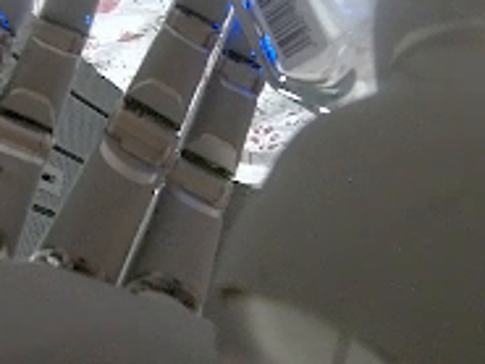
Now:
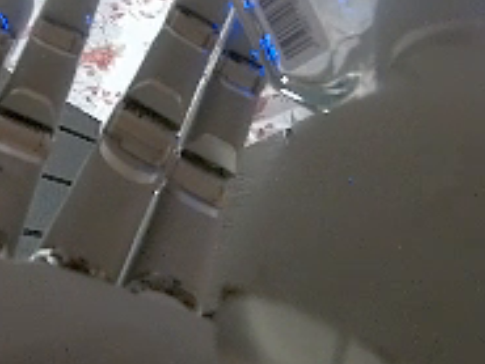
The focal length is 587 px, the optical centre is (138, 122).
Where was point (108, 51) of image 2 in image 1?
hidden
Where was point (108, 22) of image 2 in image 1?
hidden
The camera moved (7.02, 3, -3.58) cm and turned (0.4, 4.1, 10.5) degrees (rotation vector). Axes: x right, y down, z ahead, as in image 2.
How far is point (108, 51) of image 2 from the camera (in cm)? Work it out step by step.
Same point in image 1: hidden, so can't triangulate
Depth ≈ 93.4 cm
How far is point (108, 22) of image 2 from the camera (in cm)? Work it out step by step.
Same point in image 1: hidden, so can't triangulate
Depth ≈ 86.4 cm
